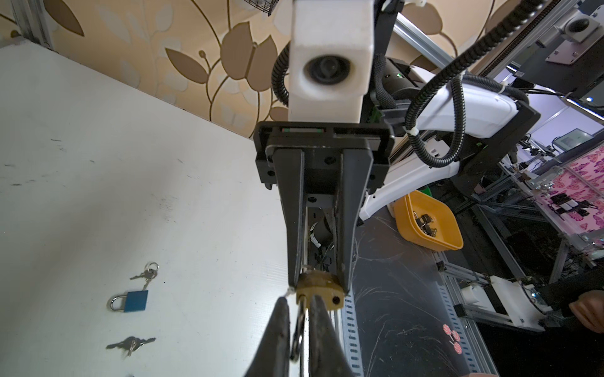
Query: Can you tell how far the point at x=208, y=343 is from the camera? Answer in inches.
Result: The depth is 12.4 in.
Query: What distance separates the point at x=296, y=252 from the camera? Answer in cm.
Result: 12.2 cm, roughly.
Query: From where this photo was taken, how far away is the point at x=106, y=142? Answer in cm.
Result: I'd say 42.0 cm.
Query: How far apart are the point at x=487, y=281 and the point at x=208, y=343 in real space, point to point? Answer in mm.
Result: Looks like 924 mm.
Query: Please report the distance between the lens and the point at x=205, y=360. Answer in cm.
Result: Roughly 30.2 cm.
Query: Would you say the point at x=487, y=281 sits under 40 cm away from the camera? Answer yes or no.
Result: no
